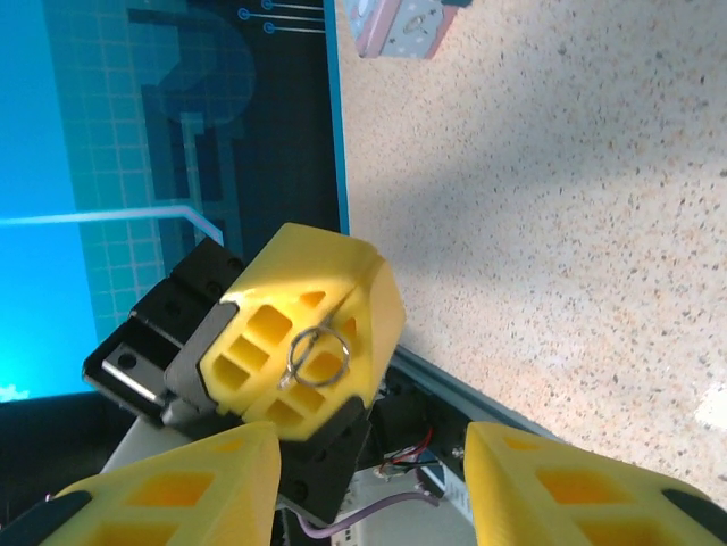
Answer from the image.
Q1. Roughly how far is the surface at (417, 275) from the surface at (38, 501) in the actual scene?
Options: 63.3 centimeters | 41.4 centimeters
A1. 41.4 centimeters

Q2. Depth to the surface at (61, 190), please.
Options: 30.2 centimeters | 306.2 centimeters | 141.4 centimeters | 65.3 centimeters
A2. 65.3 centimeters

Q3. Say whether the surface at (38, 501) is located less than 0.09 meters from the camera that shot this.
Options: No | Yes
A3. No

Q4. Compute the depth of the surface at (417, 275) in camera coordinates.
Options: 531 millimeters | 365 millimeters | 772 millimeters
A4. 531 millimeters

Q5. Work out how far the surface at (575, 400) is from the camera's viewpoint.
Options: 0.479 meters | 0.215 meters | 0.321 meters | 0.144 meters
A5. 0.321 meters

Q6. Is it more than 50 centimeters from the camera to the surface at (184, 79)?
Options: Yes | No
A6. Yes

